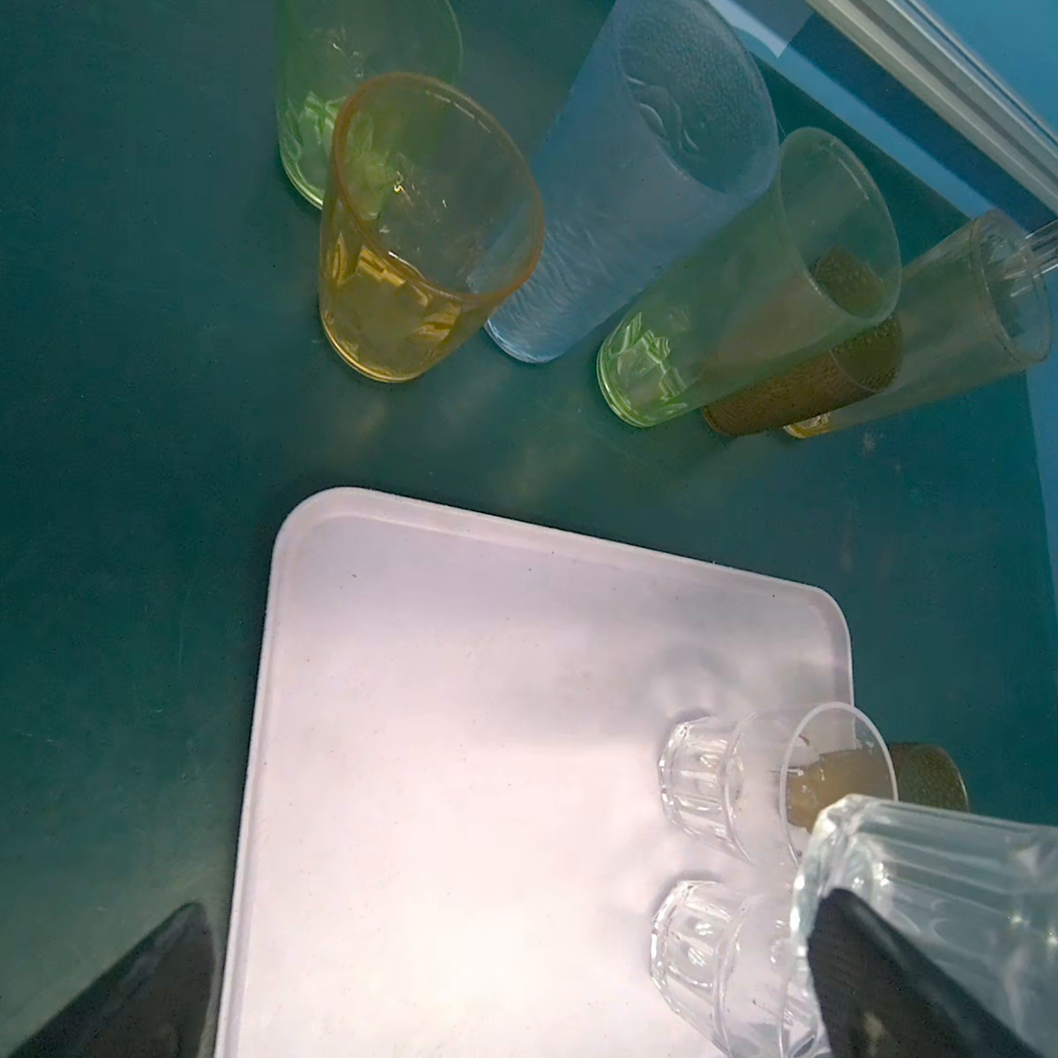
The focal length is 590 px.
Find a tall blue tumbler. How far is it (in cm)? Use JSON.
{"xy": [655, 160], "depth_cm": 20.7}
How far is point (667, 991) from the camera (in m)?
0.31
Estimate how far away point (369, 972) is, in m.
0.25
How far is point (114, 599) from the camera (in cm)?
22.8
